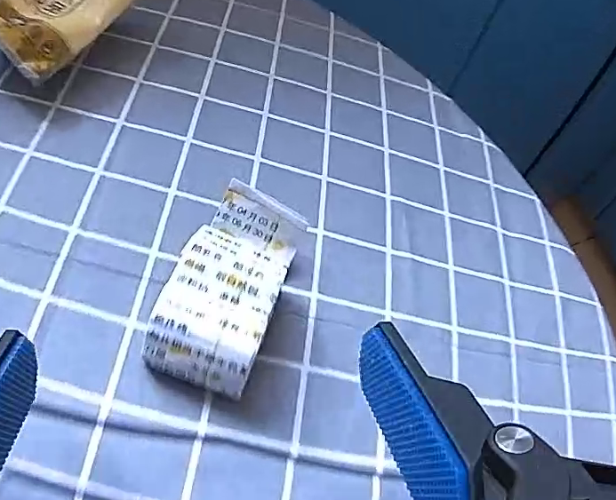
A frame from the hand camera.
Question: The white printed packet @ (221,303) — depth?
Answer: 14.7 cm

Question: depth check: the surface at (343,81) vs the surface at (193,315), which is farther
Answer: the surface at (343,81)

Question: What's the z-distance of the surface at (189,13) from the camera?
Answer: 24.4 cm

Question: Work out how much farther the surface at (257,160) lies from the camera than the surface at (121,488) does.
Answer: 7.7 cm

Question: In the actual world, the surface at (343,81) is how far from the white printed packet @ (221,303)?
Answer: 14.5 cm

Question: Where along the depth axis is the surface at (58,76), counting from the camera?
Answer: 19.6 cm

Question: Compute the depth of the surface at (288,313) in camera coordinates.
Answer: 17.5 cm

